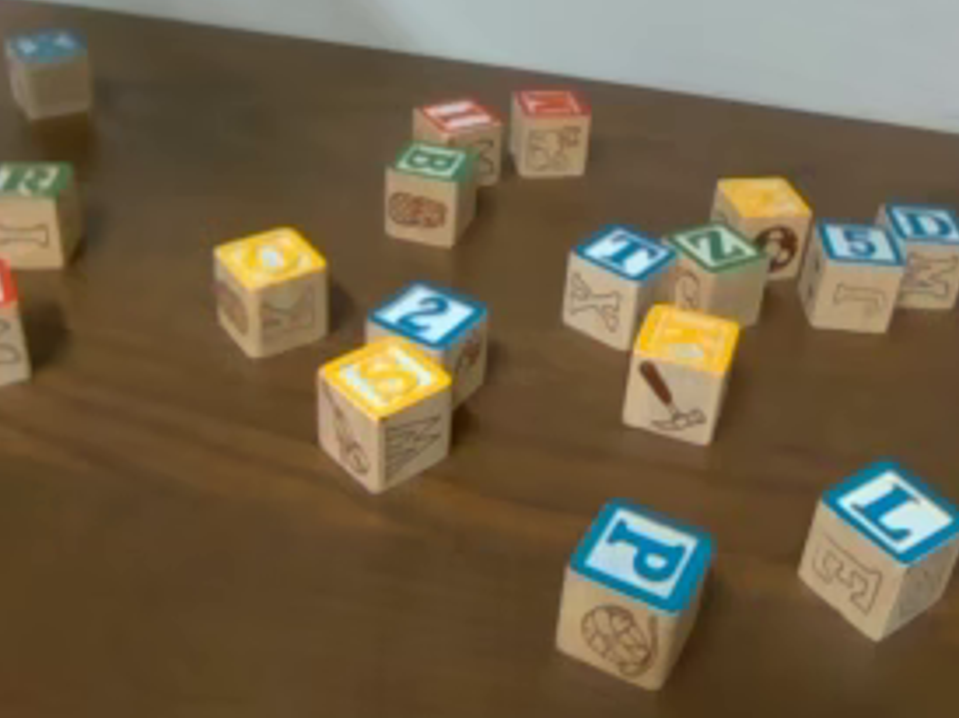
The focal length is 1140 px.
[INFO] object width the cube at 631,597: 1.3 inches
